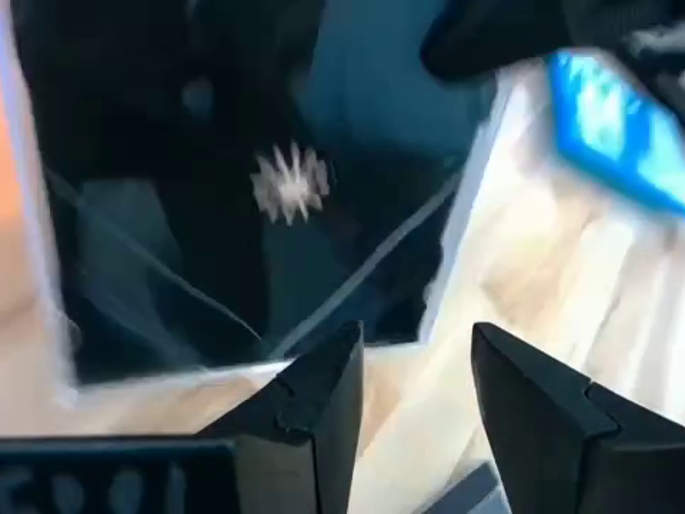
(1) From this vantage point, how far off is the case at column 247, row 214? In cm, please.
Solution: 13.9
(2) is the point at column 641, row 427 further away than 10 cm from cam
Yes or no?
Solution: no
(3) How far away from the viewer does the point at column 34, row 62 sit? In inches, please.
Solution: 4.0
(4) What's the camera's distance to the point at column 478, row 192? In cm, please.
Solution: 32.8
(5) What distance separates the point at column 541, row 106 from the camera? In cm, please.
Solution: 41.7
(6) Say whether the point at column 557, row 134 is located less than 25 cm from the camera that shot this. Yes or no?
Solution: no
